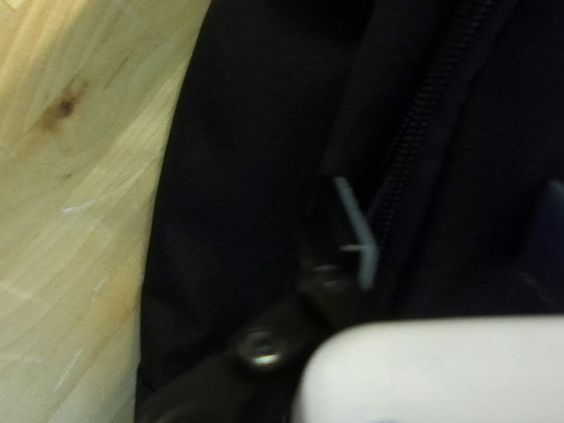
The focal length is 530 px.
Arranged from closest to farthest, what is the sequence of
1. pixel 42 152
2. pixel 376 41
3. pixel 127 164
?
1. pixel 376 41
2. pixel 42 152
3. pixel 127 164

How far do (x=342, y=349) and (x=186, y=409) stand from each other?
3.2 cm

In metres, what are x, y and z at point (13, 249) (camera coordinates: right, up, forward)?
(-0.100, -0.014, 0.188)

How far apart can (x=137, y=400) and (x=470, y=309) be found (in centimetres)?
15.3

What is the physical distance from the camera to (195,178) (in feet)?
0.67

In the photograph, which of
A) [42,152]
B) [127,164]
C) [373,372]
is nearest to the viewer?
[373,372]

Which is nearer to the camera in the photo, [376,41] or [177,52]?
[376,41]

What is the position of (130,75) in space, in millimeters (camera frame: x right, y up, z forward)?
(-59, 53, 200)

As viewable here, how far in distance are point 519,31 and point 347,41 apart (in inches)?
2.02

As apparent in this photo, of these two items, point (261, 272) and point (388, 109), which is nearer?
point (388, 109)

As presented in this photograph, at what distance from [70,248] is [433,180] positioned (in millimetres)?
137

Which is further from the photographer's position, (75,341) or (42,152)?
(75,341)

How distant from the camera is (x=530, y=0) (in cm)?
15.4

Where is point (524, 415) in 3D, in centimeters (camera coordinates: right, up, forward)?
(3.1, -2.6, 7.1)

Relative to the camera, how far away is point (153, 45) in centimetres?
20.3

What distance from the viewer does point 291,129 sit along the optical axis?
7.40 inches

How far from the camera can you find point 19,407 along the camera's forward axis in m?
0.20

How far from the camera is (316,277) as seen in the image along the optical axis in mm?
114

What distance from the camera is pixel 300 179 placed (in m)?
0.19

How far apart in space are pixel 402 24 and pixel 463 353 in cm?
10.2

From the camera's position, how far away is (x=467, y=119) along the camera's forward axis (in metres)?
0.16

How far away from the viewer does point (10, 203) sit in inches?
7.22

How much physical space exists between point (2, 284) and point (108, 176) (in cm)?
5.7
